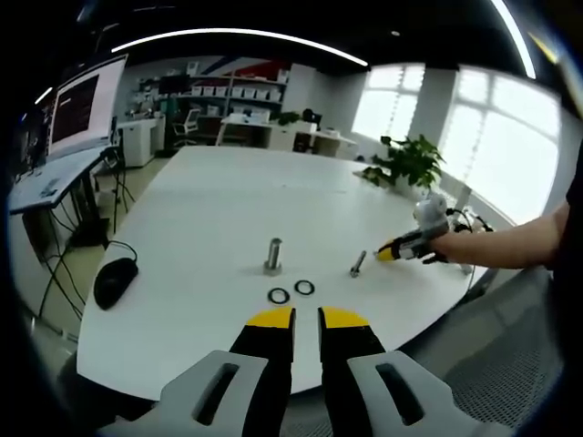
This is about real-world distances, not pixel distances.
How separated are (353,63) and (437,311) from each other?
223.71 inches

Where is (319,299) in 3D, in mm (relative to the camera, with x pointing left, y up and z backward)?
(-26, -129, -304)

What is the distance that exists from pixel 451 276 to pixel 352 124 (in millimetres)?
4574

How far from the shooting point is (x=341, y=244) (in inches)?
17.71

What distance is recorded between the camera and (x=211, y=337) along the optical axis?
7.95 inches

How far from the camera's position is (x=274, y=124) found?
10.216 ft

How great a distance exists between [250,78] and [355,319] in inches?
227.69

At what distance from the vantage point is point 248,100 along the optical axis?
437.4 centimetres

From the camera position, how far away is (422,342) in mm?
242

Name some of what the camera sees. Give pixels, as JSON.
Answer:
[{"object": "black computer mouse", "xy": [114, 281]}]

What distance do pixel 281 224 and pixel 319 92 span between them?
5896 mm

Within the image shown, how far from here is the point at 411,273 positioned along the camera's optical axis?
0.406m

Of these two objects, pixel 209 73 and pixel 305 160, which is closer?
pixel 305 160

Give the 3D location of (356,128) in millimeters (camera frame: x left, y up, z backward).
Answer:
(-1255, 2191, -4060)

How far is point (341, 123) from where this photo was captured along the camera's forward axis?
459.2 cm

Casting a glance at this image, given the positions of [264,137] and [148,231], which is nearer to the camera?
[148,231]

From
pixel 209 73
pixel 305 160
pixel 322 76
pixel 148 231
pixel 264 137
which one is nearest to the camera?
pixel 148 231

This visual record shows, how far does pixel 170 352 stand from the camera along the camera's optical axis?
0.160 m
